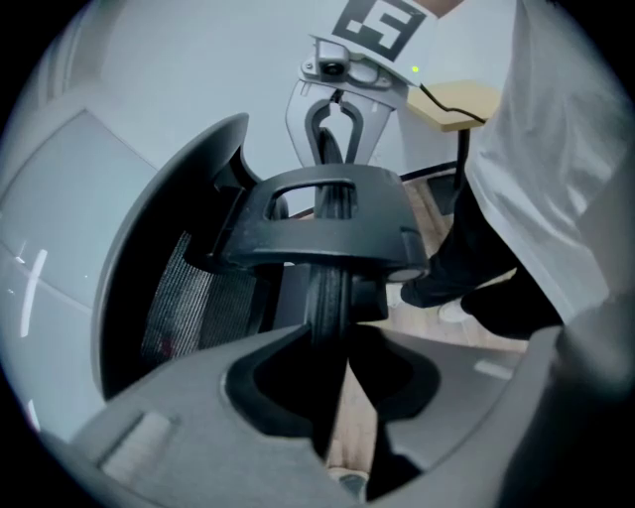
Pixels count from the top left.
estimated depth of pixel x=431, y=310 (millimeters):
781
